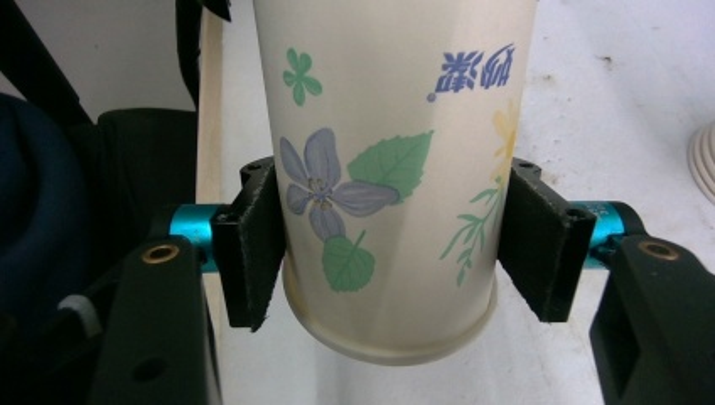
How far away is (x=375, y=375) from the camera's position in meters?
0.16

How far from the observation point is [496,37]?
0.07 metres

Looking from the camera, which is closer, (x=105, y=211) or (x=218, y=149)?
(x=218, y=149)

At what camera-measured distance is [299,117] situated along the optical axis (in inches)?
2.94

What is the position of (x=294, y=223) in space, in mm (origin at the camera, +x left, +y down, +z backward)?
(15, 5, -90)

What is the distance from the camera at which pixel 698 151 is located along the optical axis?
213 millimetres

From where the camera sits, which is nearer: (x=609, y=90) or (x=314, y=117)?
(x=314, y=117)

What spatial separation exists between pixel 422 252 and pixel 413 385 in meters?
0.10

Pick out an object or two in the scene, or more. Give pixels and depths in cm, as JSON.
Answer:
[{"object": "flowered paper cup", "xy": [392, 142], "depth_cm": 7.0}]

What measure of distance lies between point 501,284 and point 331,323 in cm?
11.6

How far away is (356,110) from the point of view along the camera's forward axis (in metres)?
0.07

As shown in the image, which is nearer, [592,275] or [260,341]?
[260,341]

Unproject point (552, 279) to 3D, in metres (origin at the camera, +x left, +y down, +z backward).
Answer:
(-0.044, 0.017, -0.083)

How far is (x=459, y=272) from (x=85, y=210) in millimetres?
273

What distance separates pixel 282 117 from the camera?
79mm

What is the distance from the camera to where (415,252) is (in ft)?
0.27

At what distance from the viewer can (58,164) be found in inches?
10.04

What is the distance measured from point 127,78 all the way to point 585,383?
48.21 inches
